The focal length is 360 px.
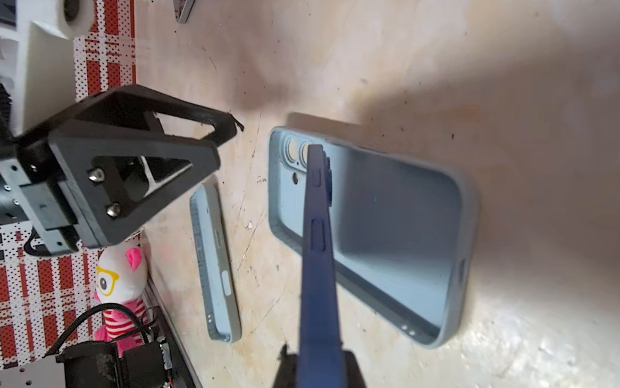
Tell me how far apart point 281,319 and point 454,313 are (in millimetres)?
159

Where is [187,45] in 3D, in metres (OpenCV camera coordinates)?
(-0.140, -0.160, 0.407)

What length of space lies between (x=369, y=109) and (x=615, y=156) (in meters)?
0.10

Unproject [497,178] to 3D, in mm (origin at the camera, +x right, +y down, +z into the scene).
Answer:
(68, -5, 128)

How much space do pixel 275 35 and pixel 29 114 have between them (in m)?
0.15

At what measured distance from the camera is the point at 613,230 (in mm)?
102

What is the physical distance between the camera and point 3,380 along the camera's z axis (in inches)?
16.86

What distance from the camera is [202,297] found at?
0.40m

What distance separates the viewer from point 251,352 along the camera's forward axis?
32.7cm

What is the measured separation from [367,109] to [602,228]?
106mm

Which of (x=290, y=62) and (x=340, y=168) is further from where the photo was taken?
(x=290, y=62)

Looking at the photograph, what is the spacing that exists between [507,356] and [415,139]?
0.09 metres

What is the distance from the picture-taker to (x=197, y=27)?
374 millimetres

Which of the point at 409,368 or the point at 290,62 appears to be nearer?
the point at 409,368

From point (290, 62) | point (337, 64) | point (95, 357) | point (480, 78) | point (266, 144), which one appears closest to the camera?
point (480, 78)

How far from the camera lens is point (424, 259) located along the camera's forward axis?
6.26 inches

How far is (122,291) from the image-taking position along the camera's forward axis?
0.65 m

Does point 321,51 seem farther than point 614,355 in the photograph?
Yes

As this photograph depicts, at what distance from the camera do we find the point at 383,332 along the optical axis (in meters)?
0.19

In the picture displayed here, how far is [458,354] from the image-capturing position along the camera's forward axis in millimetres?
150

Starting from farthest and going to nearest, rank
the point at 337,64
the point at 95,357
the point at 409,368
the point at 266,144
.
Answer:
the point at 95,357, the point at 266,144, the point at 337,64, the point at 409,368

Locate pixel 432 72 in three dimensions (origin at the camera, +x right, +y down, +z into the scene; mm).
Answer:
(51, -48, 146)

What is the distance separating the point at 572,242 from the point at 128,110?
0.25 meters
